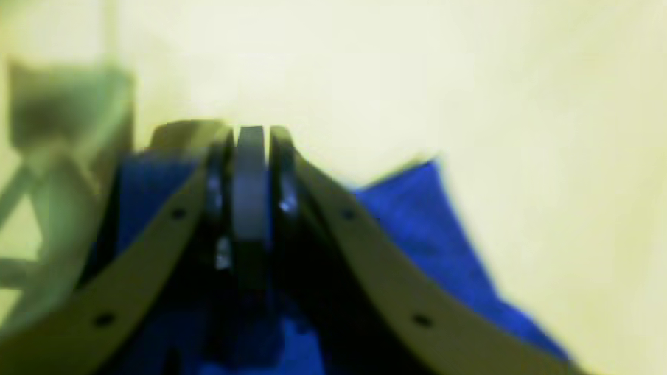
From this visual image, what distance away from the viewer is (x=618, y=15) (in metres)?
0.139

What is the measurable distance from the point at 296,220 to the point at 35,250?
9.4cm

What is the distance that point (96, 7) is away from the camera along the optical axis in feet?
0.340

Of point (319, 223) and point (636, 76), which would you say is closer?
point (319, 223)

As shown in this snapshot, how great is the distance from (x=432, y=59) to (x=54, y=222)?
0.429 ft

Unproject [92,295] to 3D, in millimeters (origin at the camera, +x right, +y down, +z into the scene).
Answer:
(-39, 18, 61)

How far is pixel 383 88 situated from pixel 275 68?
3.5cm

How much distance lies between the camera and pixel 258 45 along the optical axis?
0.385 ft

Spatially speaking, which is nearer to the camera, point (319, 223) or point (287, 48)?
point (319, 223)

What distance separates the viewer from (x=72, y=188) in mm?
118

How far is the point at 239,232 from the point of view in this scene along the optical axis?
3.69 inches

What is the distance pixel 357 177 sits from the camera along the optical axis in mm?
138

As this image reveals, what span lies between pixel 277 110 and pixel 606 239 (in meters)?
0.135

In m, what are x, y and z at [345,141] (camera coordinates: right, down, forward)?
(0.003, -0.015, 0.133)

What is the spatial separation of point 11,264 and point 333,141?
11.3 centimetres

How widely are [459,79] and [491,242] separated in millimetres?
62

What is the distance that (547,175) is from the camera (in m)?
0.153

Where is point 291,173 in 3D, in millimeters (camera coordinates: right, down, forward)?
(-10, -3, 96)

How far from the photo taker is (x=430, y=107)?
0.136m

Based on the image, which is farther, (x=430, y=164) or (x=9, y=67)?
(x=430, y=164)

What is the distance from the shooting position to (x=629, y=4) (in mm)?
138
